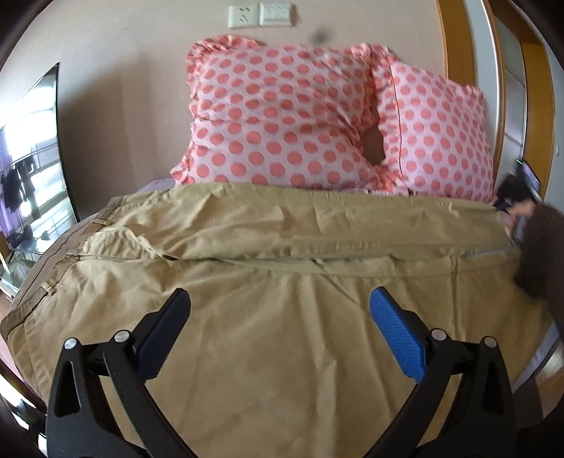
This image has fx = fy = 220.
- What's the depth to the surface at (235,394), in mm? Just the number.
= 116
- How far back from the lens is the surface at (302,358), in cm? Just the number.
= 14.3
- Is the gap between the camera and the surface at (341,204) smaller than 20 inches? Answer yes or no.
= yes
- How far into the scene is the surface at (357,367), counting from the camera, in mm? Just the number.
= 133
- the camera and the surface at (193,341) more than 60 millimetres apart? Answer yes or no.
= yes
